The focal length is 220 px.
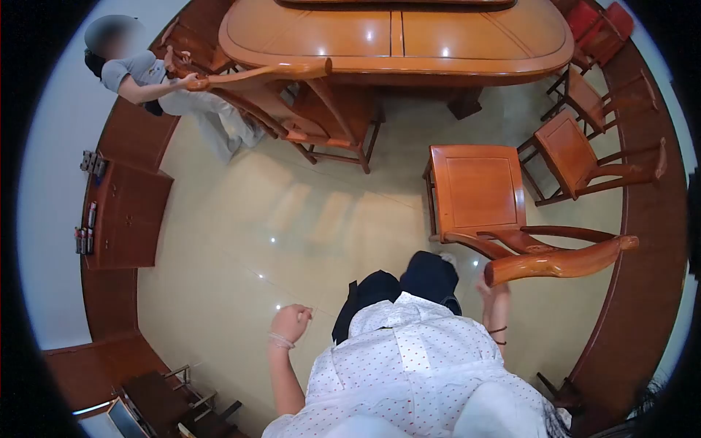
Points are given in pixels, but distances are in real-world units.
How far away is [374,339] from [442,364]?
0.304 ft

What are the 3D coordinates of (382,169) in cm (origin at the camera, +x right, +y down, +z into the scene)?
(12.9, -34.8, 139.6)

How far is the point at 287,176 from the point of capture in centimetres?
143.4

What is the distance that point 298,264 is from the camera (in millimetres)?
1322

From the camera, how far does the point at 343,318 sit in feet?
1.86

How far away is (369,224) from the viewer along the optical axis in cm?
130.8

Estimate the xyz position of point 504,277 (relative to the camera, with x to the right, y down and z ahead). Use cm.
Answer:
(20.8, 7.8, 27.5)

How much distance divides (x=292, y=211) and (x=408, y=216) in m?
0.72

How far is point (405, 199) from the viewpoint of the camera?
52.81 inches

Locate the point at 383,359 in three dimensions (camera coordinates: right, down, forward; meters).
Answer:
(0.024, 0.150, 0.216)

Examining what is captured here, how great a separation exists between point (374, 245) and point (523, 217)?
81.0 centimetres

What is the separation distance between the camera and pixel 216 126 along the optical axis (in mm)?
1213

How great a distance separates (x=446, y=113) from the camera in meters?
1.28

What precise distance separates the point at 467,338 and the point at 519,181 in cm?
89.3

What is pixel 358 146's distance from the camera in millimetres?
938

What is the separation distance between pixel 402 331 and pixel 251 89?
2.217 feet

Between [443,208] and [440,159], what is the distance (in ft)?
0.69

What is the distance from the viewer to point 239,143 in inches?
58.28
